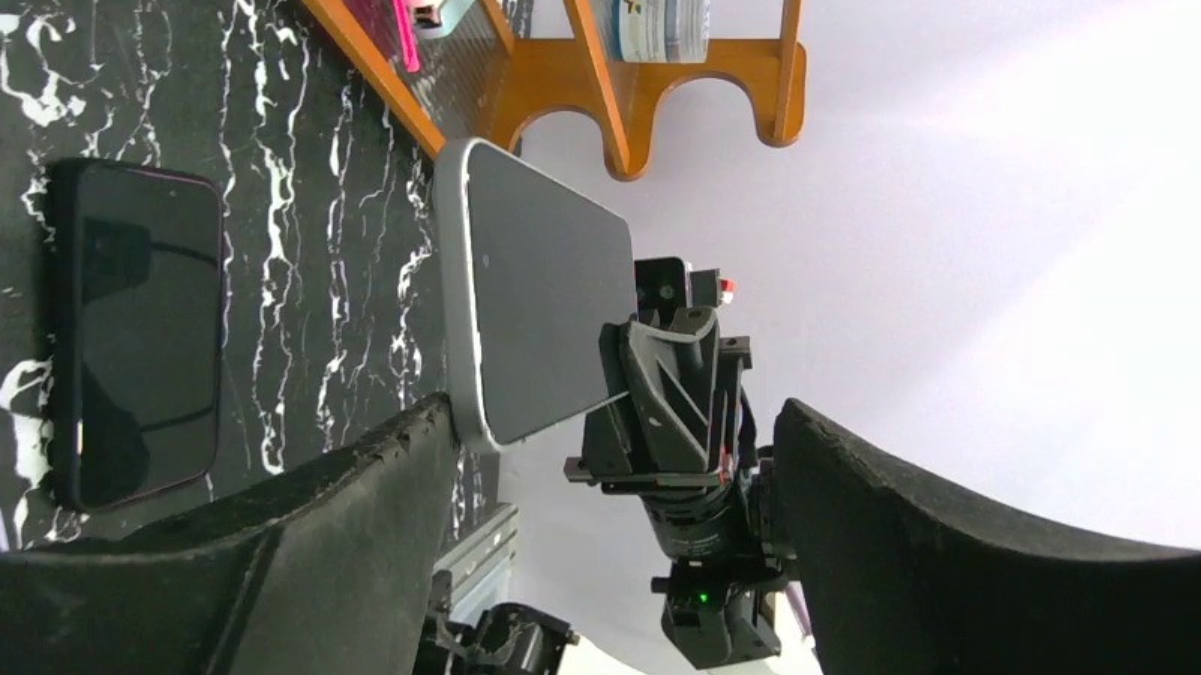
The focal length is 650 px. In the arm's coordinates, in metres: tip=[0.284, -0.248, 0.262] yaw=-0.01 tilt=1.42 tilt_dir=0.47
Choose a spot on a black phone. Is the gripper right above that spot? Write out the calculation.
Black phone: at (134, 401)
Going straight down, the gripper lands at: (521, 402)
Gap right in the image ≈ 0.081 m, after correcting for the viewing angle (in raw pixels, the point is left of the landing spot)
Gap up in the image ≈ -0.065 m
Image right, in the arm's axes = (cos(yaw), sin(yaw)) = (cos(-0.01), sin(-0.01)) = (1.000, -0.010)
Image up, in the arm's axes = (-sin(yaw), cos(yaw)) = (0.010, 1.000)
Move = gap right · image right + gap up · image up = 0.081 · (1.000, -0.010) + (-0.065) · (0.010, 1.000) = (0.080, -0.066) m
Goal = tip + move = (0.284, -0.248) + (0.080, -0.066) = (0.364, -0.314) m
Length of the move = √(0.080² + (-0.066)²) = 0.104 m
Lined up (within 0.02 m)? 0.104 ≥ 0.02, so no
